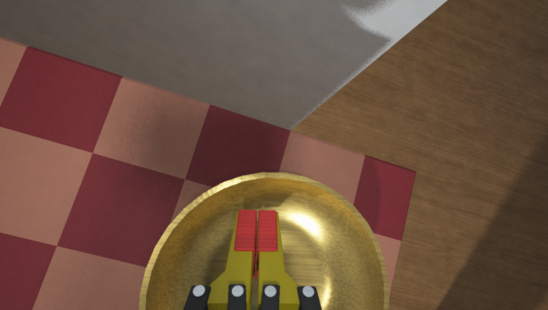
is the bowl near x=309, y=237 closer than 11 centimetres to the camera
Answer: No
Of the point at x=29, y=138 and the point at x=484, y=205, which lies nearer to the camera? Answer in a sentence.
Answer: Out of the point at x=29, y=138 and the point at x=484, y=205, closest to the camera is the point at x=29, y=138.
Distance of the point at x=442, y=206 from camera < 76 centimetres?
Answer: No
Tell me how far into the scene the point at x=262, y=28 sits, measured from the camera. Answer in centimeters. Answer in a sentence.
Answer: The range from the camera to the point at x=262, y=28 is 37.6 centimetres.
